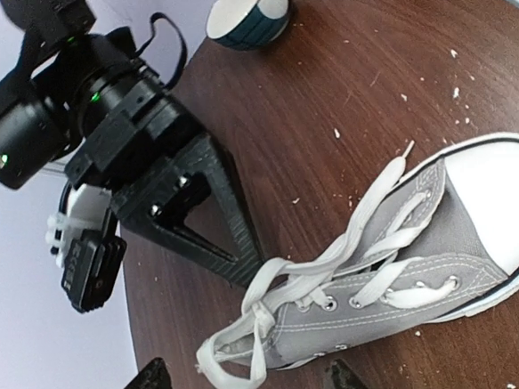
Say the grey shoe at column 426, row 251 is blown rightward. Does it drift toward the edge or the middle of the image?
the edge
Turning the image 90 degrees clockwise, in which half would the grey shoe land, top or bottom?
bottom
